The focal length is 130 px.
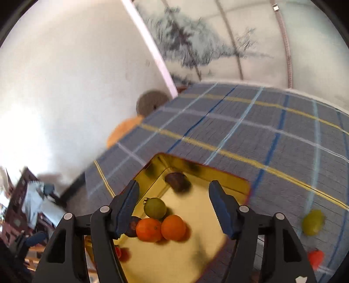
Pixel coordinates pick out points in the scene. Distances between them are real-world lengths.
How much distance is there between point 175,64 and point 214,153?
1.49 metres

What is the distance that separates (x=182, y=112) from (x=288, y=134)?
32.1 cm

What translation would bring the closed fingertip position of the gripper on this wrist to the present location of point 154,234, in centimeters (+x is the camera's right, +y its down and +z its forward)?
(-2.8, 8.4, 3.0)

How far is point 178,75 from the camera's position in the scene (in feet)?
4.87

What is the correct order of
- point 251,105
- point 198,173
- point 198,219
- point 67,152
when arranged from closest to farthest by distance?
1. point 198,219
2. point 198,173
3. point 251,105
4. point 67,152

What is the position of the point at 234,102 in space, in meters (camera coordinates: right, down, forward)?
(0.186, -0.140, 0.364)

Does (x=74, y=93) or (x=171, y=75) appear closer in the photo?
(x=74, y=93)

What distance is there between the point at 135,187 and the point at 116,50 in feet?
5.57

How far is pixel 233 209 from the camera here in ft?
0.24

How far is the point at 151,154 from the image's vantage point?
333mm

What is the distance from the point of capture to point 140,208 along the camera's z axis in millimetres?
232

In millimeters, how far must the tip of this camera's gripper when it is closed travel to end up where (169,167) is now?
141

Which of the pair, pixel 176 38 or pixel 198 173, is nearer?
pixel 198 173

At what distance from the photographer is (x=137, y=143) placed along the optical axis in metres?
0.40

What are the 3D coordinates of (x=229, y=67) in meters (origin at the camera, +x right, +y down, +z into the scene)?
(0.481, -0.694, 0.927)

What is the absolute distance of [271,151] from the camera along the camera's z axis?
0.20 metres

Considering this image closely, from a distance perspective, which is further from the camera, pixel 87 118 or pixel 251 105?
pixel 87 118

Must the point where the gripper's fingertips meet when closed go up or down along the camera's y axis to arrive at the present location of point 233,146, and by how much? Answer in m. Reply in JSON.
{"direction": "up", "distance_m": 0.040}

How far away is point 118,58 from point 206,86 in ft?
4.27

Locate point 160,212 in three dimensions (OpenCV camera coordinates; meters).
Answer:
(-0.020, 0.098, 0.188)

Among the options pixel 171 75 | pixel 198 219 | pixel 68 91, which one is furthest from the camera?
pixel 171 75

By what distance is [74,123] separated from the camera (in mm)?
1212

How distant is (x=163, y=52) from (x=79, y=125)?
4.313ft

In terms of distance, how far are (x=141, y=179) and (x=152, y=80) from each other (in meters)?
1.66

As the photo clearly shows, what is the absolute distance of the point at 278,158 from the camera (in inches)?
7.39

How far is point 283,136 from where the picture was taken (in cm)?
21.0

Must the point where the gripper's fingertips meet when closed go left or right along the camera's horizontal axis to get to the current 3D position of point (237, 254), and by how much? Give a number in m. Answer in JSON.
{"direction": "right", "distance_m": 0.027}
